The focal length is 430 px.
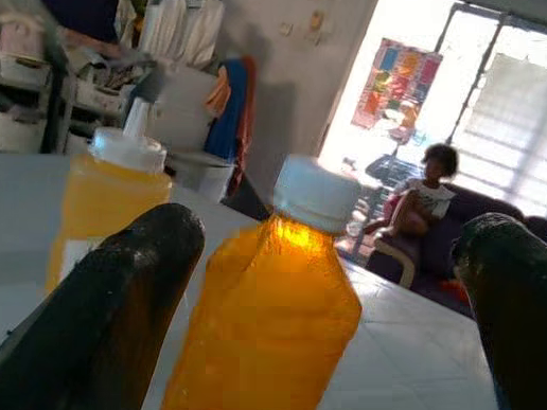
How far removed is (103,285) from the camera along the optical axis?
6.5cm

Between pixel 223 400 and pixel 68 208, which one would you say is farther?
pixel 68 208

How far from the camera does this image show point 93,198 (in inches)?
8.61

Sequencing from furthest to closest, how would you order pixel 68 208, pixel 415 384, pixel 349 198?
pixel 415 384 > pixel 68 208 > pixel 349 198

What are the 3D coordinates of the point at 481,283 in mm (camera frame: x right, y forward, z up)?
(44, 87, -16)

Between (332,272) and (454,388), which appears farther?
(454,388)

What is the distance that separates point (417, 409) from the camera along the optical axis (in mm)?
379

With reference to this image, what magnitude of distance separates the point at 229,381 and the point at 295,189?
0.051 m

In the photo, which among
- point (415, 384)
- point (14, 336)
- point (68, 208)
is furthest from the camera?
point (415, 384)

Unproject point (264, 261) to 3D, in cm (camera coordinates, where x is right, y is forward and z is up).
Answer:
(-0.2, 10.6, -1.4)

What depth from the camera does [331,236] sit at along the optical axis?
0.364 feet

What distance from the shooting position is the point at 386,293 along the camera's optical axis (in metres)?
0.658

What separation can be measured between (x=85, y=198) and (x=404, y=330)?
450 millimetres

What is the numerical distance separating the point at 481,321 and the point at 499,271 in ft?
0.050

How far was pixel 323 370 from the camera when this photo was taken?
0.111m

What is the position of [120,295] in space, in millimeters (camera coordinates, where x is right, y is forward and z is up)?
(-23, 64, -13)

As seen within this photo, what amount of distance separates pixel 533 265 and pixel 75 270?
0.257 feet

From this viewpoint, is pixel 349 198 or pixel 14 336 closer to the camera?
pixel 14 336

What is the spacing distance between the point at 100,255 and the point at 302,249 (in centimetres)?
5.0

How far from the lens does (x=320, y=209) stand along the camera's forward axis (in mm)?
103

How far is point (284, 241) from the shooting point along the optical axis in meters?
0.107

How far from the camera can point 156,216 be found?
95 mm
